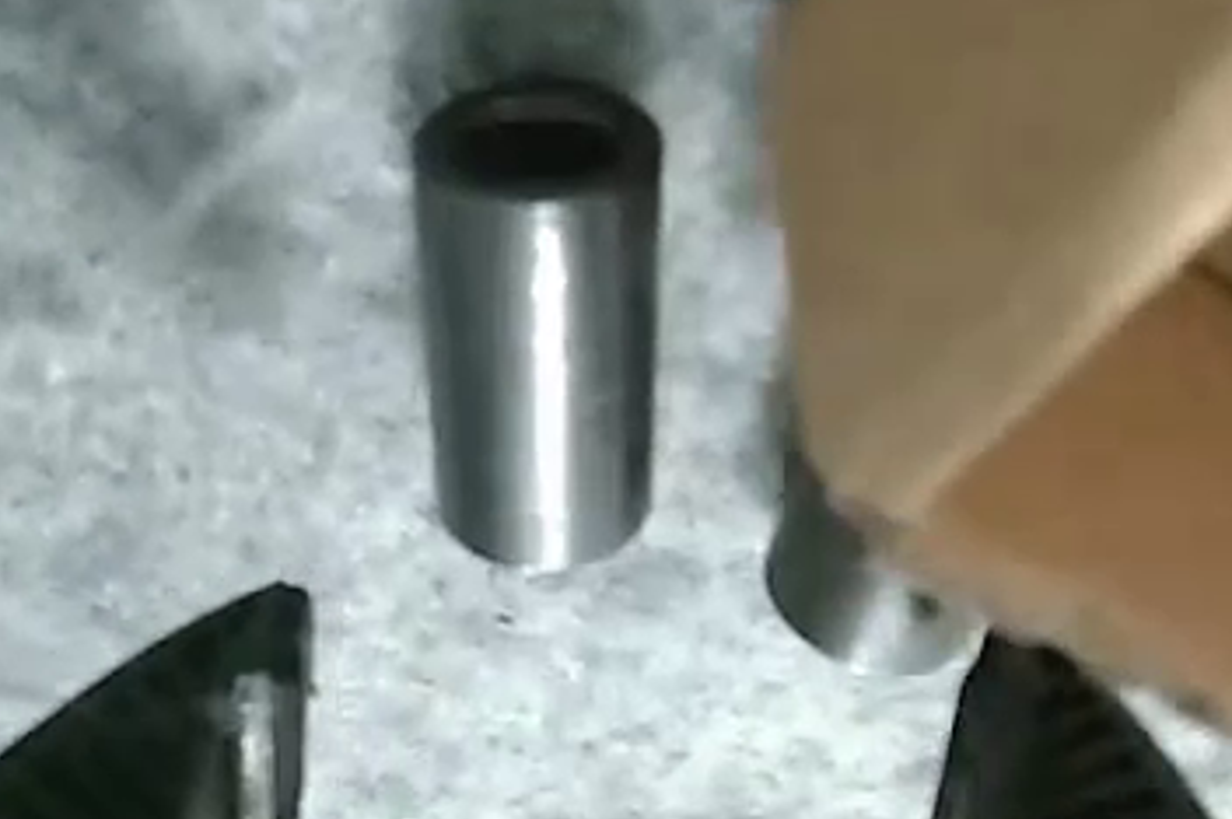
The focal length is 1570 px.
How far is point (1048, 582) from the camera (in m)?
0.080
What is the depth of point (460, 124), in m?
0.115
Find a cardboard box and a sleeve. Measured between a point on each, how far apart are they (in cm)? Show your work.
Cardboard box: pixel (1128, 201), depth ≈ 6.7 cm
Sleeve: pixel (533, 330), depth ≈ 11.5 cm
Offset across the image ≈ 2.3 cm
Depth offset = 11.5 − 6.7 = 4.8 cm
Distance = √(offset across the image² + depth offset²) = √(2.3² + 4.8²) = 5.3 cm
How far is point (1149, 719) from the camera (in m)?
0.149
